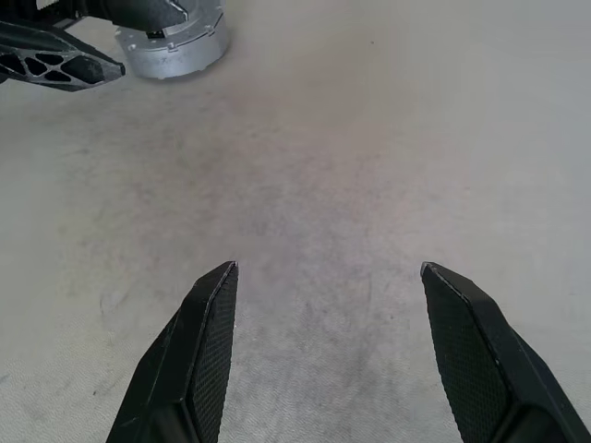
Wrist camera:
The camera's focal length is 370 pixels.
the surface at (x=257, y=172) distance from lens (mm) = 220
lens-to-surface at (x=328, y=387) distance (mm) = 147
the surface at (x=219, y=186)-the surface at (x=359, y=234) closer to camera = surface at (x=359, y=234)
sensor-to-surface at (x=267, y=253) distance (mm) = 187
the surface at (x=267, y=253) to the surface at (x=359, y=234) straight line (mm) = 48
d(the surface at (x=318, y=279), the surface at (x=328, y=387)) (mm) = 48
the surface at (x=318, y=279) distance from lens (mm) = 175
